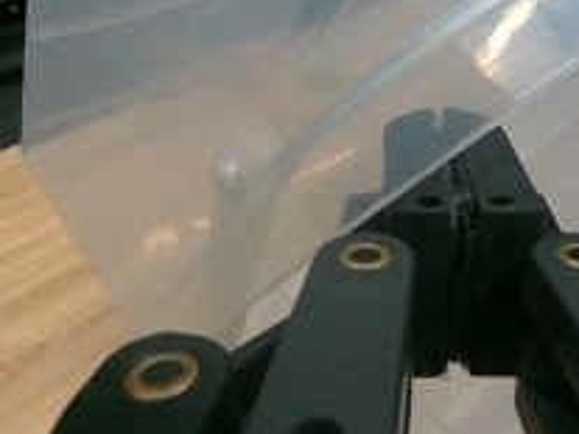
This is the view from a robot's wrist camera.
relative depth the point at (446, 401) wrt the point at (437, 242): 181 mm
estimated depth of the point at (460, 15): 86 mm
larger camera distance the point at (138, 239) or the point at (446, 404): The point at (446, 404)
the point at (88, 88) depth (from camera): 182 mm
the point at (395, 270) distance from viewpoint: 74 mm
